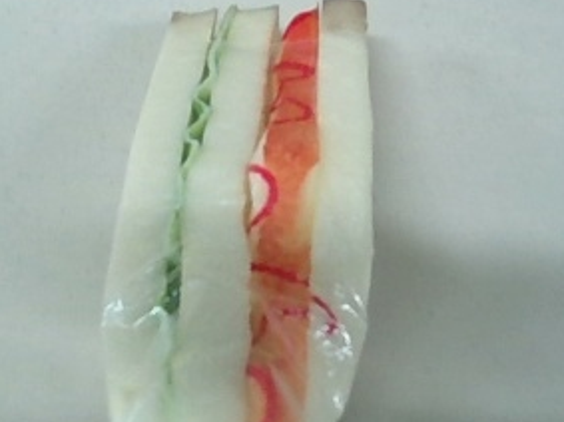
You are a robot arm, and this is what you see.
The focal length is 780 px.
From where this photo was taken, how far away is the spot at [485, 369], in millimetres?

226

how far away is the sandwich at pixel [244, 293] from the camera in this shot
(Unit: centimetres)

12.5

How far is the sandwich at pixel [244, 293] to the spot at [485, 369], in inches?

4.9

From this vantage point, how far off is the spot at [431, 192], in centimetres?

21.8

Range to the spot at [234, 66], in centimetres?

15.3

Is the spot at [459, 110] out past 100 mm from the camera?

Yes

